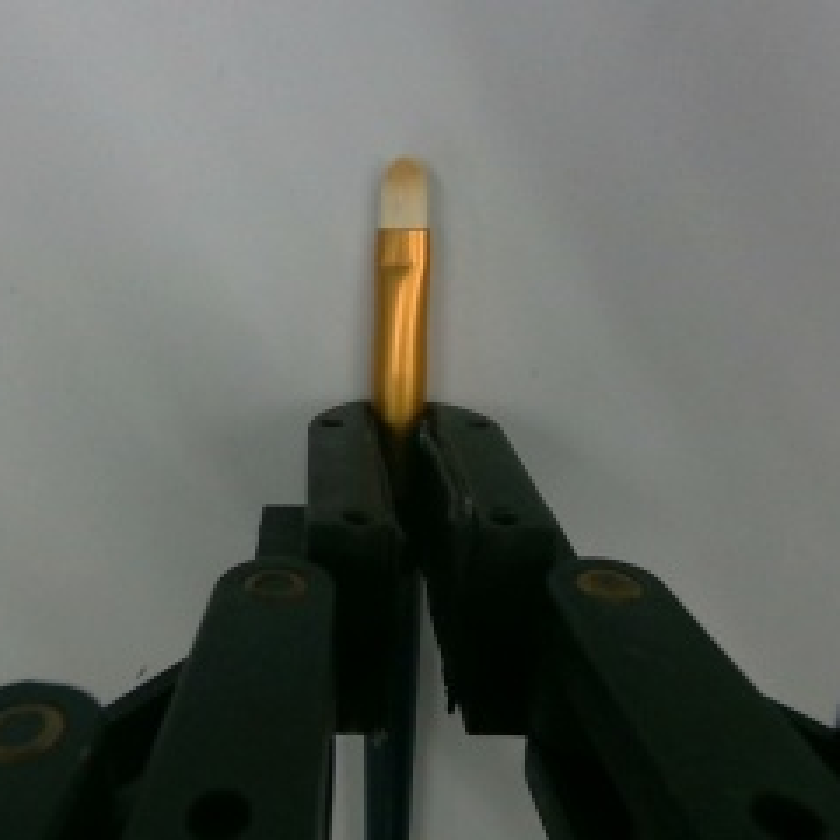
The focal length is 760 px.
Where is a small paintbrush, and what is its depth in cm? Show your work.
Position in the image: (397, 316)
Edge pixels: (397, 435), (406, 159)
Size in the image = √((406 - 397)² + (435 - 159)²) = 276 px
Physical size ≈ 3.5 cm
Depth = focal length × physical size / size in the image = 760 × 3.5 / 276 = 9.6 cm
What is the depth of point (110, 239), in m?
0.101
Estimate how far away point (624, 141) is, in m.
0.096
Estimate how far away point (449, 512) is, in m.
0.073
